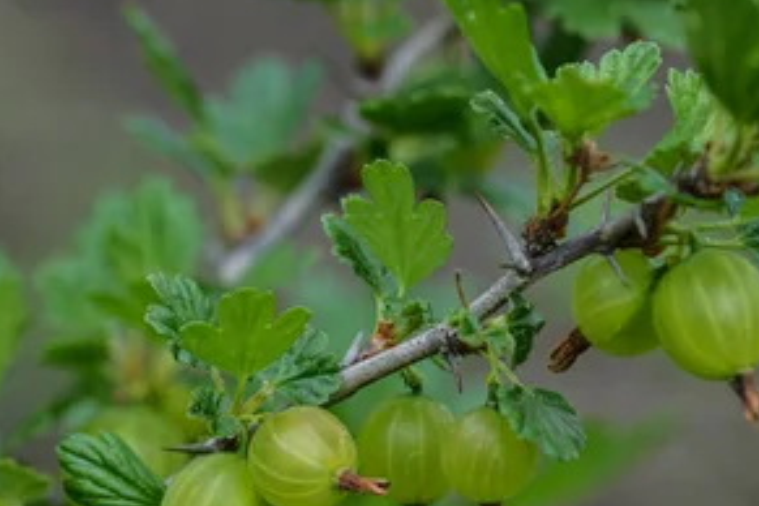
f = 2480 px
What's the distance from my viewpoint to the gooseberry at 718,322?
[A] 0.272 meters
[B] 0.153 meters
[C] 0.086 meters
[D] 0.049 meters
[A] 0.272 meters
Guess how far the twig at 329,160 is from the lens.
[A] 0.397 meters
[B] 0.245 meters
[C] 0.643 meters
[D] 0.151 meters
[A] 0.397 meters
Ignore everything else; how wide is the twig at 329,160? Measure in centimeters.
0.4 centimeters
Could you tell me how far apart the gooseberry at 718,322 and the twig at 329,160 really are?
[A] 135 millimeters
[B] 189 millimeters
[A] 135 millimeters
